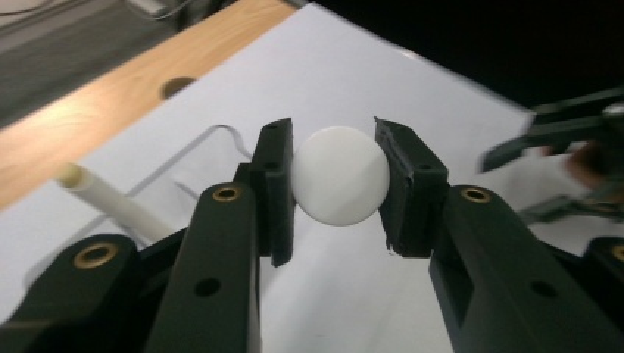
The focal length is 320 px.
which is deeper the spot at pixel (558, 125) or the spot at pixel (208, 244)
Answer in a sentence.
Answer:
Seen from the camera, of the spot at pixel (558, 125) and the spot at pixel (208, 244) the further one is the spot at pixel (558, 125).
Taking the spot at pixel (19, 291) as the closer one, how much farther is the spot at pixel (152, 97)? Answer in a sentence.
Answer:
The distance from the camera to the spot at pixel (152, 97) exceeds that to the spot at pixel (19, 291) by 138 mm.
How far away from the viewer does the spot at pixel (514, 134) sit? Answer in a sentence.
Answer:
As far as I can tell, the spot at pixel (514, 134) is 397 mm from the camera.
Where along the depth axis is the spot at pixel (156, 144), counting from the camera? Answer in a sentence.
Answer:
The spot at pixel (156, 144) lies at roughly 309 mm from the camera.
What is the distance between the spot at pixel (458, 105) and the spot at pixel (152, 97), measured point to point? Answer in a sentence.
Answer:
In the real scene, the spot at pixel (458, 105) and the spot at pixel (152, 97) are separated by 377 mm, point to point.
So how far away from us is the spot at pixel (458, 105) in this picture? Answer in a sentence.
Answer:
From the viewpoint of this photo, the spot at pixel (458, 105) is 414 mm away.
Quick check: how far is the spot at pixel (558, 125) from the spot at pixel (156, 144)? Answer in a sentence.
Answer:
The distance separating the spot at pixel (558, 125) and the spot at pixel (156, 144) is roughly 353 mm.
